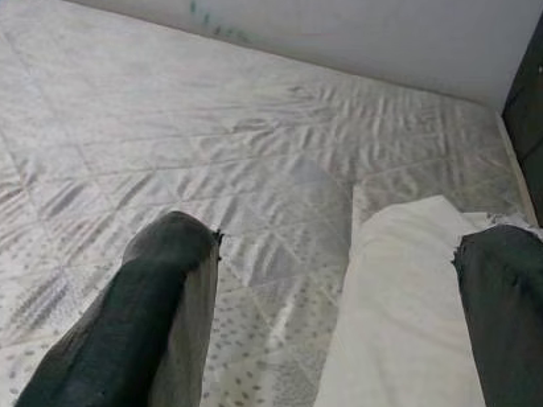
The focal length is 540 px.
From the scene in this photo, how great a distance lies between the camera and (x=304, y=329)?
65.5 cm

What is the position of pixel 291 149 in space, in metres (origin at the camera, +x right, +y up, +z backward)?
(0.038, 0.100, -1.010)

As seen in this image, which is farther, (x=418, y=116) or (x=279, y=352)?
(x=418, y=116)

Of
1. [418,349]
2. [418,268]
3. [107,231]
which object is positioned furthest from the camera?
[107,231]

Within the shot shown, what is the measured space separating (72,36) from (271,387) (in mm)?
1050

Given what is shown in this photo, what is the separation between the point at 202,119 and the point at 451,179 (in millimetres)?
490

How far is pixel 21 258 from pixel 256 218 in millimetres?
322

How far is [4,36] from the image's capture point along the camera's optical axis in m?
1.239

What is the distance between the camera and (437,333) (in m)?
0.465

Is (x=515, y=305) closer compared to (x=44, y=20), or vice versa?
(x=515, y=305)

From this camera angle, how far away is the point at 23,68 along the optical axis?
1118mm

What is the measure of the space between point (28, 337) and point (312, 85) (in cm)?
90.4

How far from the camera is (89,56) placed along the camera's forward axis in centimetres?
122.3

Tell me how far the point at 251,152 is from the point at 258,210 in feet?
0.586

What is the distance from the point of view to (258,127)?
3.494 feet

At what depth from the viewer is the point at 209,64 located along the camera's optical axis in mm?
1301

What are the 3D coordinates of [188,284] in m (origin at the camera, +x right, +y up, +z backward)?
(-0.011, -0.011, -0.075)

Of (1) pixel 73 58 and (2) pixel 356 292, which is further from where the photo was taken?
(1) pixel 73 58

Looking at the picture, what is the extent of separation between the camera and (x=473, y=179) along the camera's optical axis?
3.368ft

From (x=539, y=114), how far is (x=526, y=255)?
112.0 cm

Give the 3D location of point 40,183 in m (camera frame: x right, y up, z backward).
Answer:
(-0.337, 0.030, -0.803)

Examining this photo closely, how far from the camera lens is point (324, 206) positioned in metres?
0.875

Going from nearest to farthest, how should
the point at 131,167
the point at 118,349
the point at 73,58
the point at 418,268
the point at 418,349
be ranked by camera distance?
1. the point at 118,349
2. the point at 418,349
3. the point at 418,268
4. the point at 131,167
5. the point at 73,58
